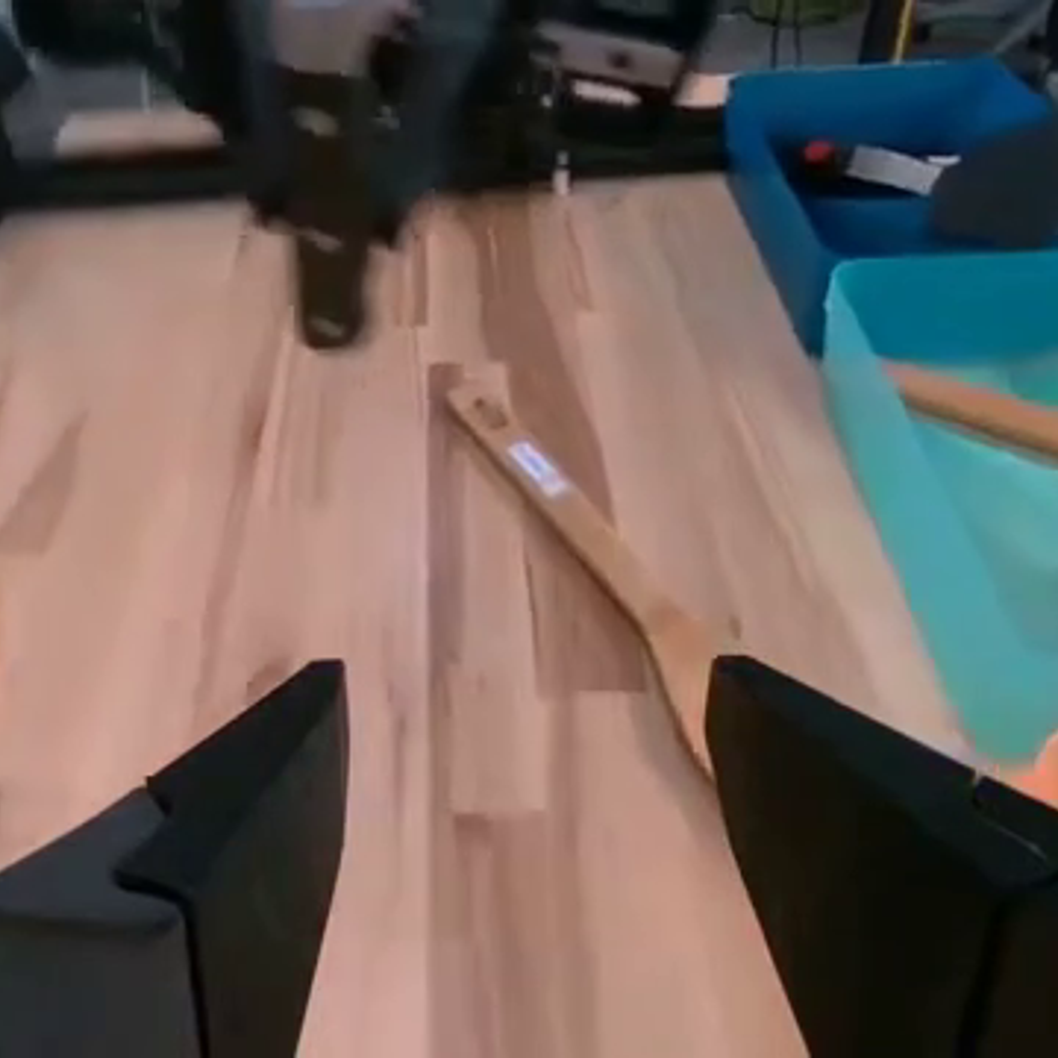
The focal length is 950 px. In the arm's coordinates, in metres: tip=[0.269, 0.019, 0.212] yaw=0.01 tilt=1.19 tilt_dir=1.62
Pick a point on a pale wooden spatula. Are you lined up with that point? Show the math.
Pale wooden spatula: at (583, 545)
Spot straight below the gripper: below the picture
Offset right in the picture ≈ 0.029 m
Offset up in the picture ≈ 0.242 m
Picture right, in the arm's axes = (cos(yaw), sin(yaw)) = (cos(0.01), sin(0.01)) = (1.000, 0.010)
Picture up, in the arm's axes = (-sin(yaw), cos(yaw)) = (-0.010, 1.000)
Move = offset right × picture right + offset up × picture up = 0.029 × (1.000, 0.010) + 0.242 × (-0.010, 1.000) = (0.027, 0.242) m
New position = tip + move = (0.269, 0.019) + (0.027, 0.242) = (0.296, 0.261) m
Distance to move = √(0.027² + 0.242²) = 0.244 m
Lined up (within 0.02 m)? 0.244 ≥ 0.02, so no
